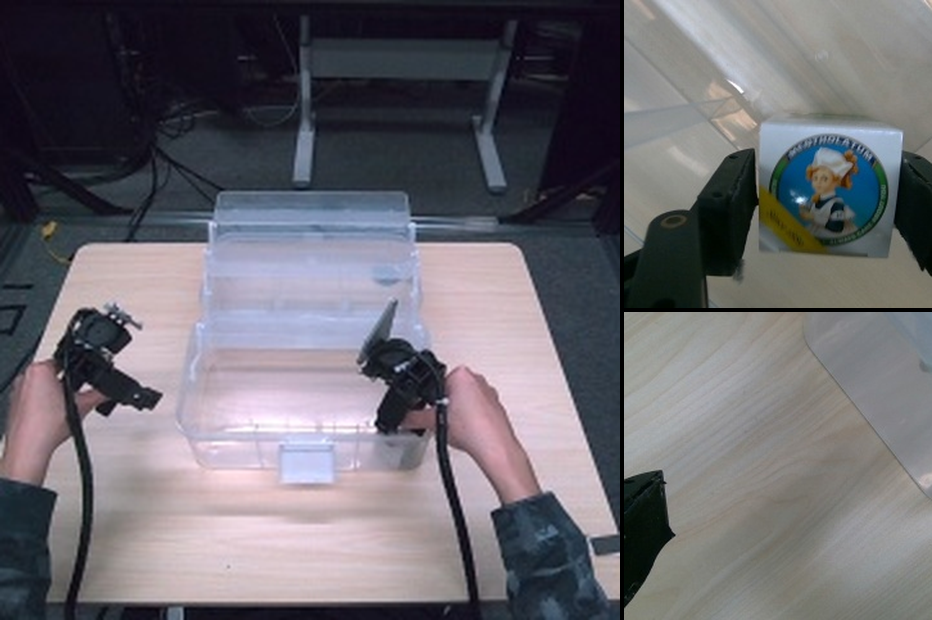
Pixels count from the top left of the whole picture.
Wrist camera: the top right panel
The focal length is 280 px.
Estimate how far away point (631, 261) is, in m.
0.064
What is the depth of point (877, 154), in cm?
7.4
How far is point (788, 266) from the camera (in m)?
0.176
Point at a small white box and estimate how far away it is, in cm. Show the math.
Position in the image: (828, 138)
Edge pixels: (756, 182), (896, 190)
Size in pixels = √((896 - 756)² + (190 - 182)²) = 140 px
Physical size ≈ 3.8 cm
Distance = focal length × physical size / size in pixels = 280 × 3.8 / 140 = 7.6 cm
